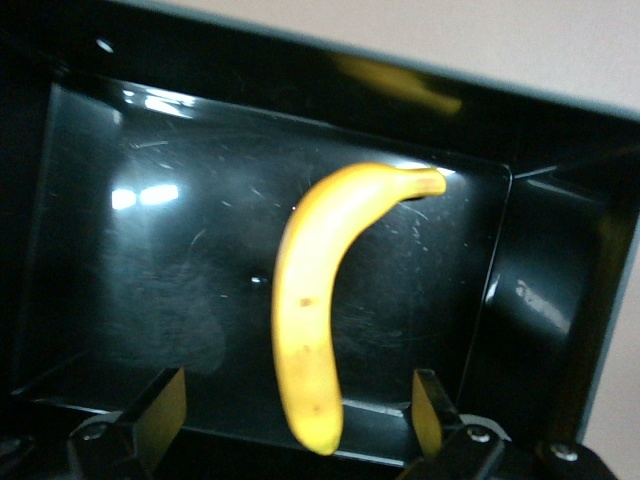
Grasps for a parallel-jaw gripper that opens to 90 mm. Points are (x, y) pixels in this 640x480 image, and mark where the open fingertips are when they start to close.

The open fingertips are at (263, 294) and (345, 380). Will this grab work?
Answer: No

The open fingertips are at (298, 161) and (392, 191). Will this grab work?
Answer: No

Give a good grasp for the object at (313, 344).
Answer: [[257, 262], [349, 298]]

